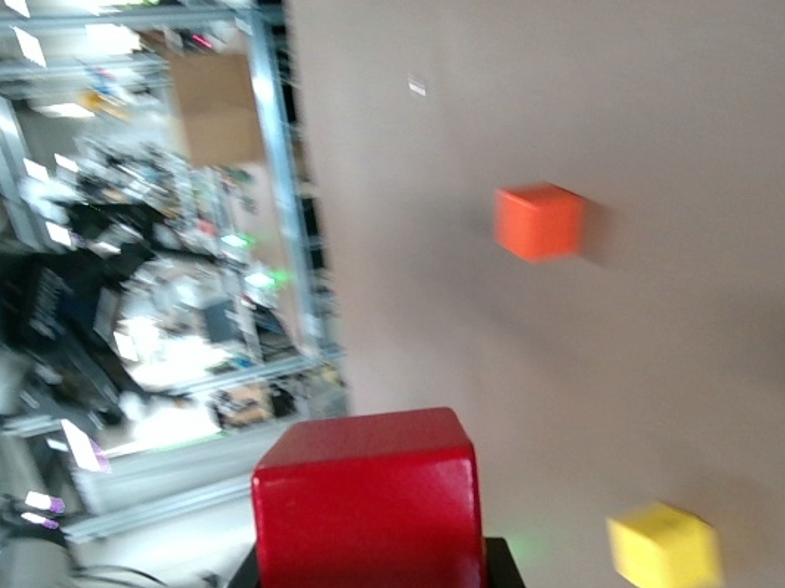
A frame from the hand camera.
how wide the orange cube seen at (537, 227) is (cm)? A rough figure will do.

About 7 cm.

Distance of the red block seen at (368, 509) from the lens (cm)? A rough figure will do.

Looks like 13 cm.

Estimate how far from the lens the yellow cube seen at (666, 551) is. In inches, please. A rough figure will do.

Estimated at 16 in.

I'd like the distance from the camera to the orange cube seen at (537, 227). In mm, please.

459 mm, roughly.

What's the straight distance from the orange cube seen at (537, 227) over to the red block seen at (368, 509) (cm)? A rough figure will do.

Around 37 cm.

